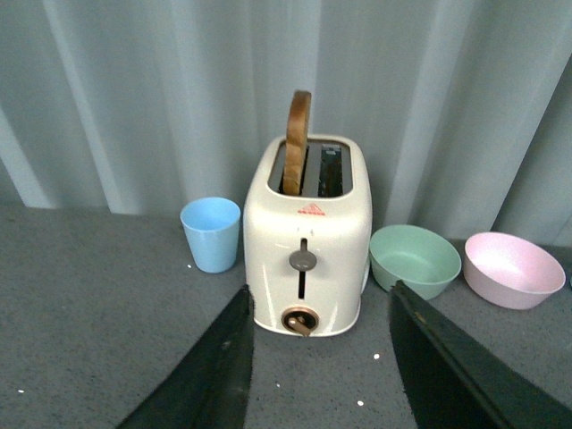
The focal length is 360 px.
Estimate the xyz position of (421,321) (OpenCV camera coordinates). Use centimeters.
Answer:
(3.0, 2.3, 8.0)

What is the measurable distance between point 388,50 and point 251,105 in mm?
201

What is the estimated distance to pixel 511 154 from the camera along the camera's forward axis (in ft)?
1.553

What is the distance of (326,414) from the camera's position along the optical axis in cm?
33.9

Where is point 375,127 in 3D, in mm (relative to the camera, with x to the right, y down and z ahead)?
(131, -134, 517)

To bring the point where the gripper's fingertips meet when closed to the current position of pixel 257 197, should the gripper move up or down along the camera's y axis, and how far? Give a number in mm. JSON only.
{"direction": "up", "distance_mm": 43}

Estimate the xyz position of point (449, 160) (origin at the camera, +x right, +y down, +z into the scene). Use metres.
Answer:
(0.246, -0.090, 0.535)

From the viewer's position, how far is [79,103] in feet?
1.620

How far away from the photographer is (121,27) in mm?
456

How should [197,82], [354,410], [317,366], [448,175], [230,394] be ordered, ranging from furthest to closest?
[448,175] → [197,82] → [317,366] → [354,410] → [230,394]

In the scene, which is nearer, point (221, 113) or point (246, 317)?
point (246, 317)

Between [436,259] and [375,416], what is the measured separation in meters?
0.251

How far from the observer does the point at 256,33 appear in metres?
0.463

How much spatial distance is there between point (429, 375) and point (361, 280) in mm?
303

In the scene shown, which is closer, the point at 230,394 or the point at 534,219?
the point at 230,394

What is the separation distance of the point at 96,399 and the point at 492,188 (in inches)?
21.81

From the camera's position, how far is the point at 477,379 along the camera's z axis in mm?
64

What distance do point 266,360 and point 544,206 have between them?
18.41 inches

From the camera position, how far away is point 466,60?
1.480 feet

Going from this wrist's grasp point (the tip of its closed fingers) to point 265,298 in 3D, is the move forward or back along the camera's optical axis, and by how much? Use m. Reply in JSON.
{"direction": "forward", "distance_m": 0.271}

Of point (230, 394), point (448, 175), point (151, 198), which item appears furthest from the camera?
point (151, 198)

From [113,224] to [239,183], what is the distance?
221 millimetres

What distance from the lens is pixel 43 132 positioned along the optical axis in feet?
1.836

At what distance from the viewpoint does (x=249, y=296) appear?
97mm

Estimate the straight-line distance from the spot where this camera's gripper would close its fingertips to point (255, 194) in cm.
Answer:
26.0

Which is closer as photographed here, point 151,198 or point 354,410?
point 354,410

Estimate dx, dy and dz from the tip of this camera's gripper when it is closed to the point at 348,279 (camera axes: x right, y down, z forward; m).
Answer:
(0.052, 0.037, 0.250)
